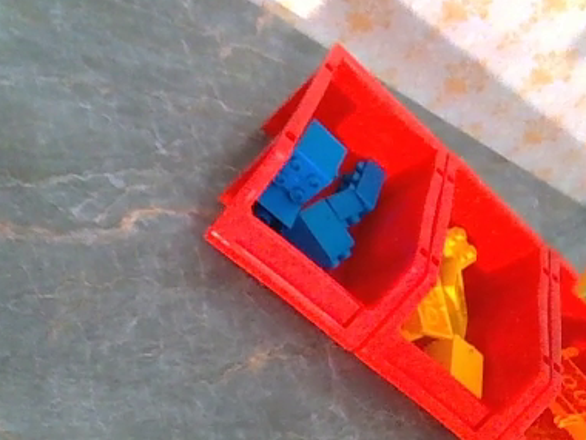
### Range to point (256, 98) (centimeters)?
49.3 centimeters

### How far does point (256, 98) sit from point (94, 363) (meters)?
0.268 meters

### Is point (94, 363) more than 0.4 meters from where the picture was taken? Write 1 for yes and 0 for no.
0

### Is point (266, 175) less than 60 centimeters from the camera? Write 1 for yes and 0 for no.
1

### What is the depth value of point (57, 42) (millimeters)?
390 millimeters

